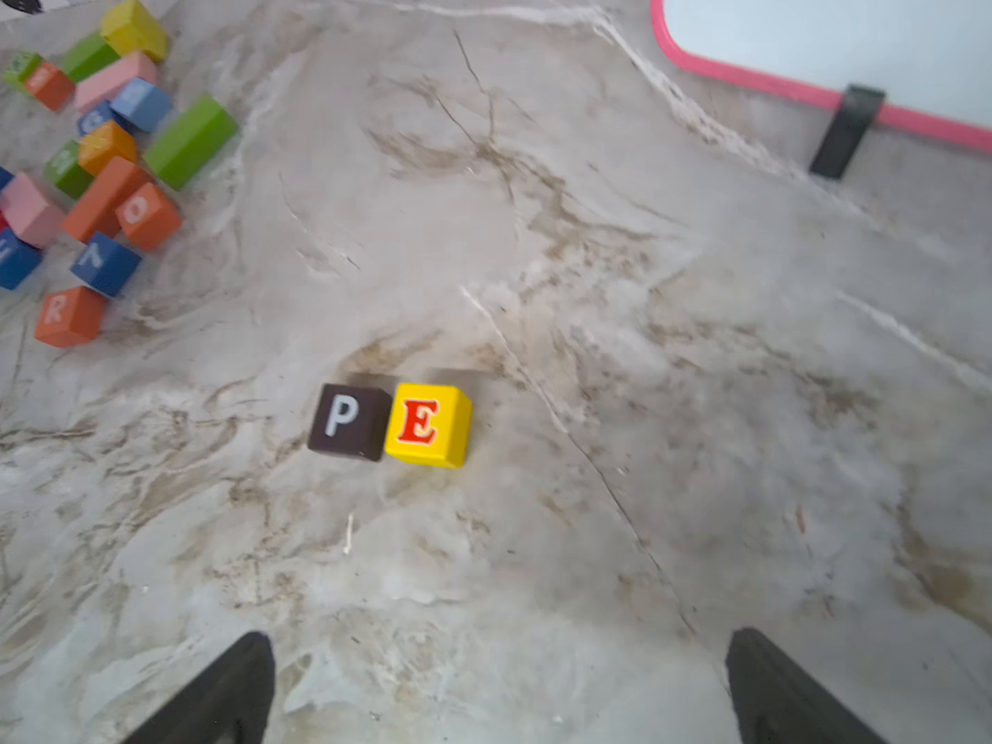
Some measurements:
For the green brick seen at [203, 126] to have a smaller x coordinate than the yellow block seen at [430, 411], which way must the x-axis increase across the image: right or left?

right

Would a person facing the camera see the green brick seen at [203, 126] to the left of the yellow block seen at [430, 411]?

no

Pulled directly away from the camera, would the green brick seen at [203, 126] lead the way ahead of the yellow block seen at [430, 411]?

yes

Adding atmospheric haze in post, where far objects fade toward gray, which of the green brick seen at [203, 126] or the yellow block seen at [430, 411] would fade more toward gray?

the green brick

